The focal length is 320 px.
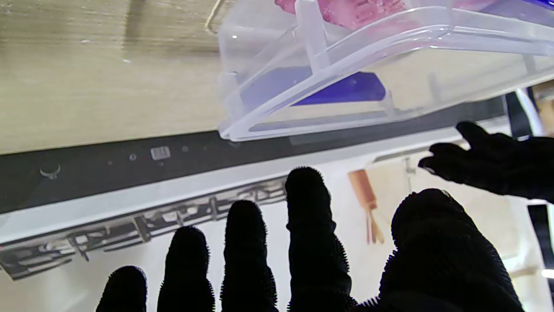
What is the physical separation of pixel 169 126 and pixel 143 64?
196 millimetres

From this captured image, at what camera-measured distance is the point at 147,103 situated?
30.8 cm

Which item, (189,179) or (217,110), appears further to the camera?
(189,179)

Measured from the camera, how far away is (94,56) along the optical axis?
19.7 centimetres

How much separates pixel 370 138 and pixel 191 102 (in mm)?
473

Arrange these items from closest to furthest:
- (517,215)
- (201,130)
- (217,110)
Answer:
(217,110) → (201,130) → (517,215)

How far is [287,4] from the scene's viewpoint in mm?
158

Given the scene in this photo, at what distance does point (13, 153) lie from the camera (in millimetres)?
368

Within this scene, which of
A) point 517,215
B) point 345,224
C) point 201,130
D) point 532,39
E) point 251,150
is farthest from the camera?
point 517,215

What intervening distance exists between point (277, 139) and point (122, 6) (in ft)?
1.41

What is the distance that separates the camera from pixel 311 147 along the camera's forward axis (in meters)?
0.62

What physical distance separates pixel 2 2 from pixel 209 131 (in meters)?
0.38

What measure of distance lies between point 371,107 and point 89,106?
250 mm

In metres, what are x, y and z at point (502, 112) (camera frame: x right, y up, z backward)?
(0.610, 0.116, -0.907)

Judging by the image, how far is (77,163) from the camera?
40.3 centimetres

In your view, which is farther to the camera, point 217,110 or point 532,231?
point 532,231

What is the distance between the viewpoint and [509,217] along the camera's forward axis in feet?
2.79

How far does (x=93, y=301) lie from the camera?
14.45 inches

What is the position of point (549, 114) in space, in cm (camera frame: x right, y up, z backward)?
(102.7, 15.6, -126.5)

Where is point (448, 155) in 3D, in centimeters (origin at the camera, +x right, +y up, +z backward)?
(15.5, 0.0, -30.0)

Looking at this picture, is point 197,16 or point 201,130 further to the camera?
point 201,130

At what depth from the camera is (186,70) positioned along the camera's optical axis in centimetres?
25.2

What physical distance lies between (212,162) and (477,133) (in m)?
0.35
